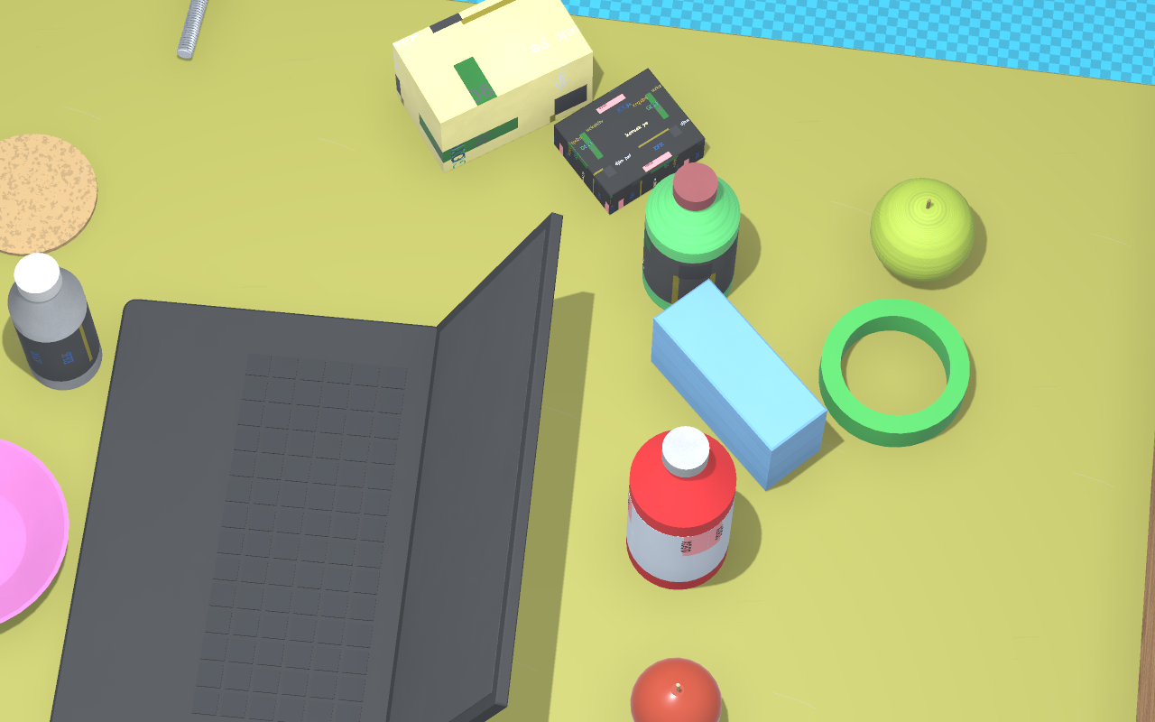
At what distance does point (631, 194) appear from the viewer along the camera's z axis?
2.22 m

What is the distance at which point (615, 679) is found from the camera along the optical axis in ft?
6.83

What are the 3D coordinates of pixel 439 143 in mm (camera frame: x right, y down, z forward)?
(-97, -154, 2207)

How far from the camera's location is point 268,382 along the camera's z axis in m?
2.16

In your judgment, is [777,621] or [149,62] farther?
[149,62]

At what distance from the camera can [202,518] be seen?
2.12 metres

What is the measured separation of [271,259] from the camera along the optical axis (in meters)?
2.21

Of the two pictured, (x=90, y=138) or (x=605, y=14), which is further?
(x=605, y=14)

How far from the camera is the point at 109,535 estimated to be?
211.0cm

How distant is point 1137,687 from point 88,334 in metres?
0.75

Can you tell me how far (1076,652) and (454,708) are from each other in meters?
0.44

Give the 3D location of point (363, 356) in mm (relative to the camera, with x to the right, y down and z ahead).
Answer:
(-149, -3, 2167)

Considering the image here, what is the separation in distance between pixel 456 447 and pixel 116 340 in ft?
0.92

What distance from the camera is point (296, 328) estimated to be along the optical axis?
217.6cm

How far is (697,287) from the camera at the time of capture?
212.5 centimetres

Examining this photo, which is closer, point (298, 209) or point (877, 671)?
point (877, 671)

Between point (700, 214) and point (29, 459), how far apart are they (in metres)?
0.49

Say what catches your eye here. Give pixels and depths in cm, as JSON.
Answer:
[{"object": "bottle", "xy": [689, 234], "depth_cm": 209.9}]
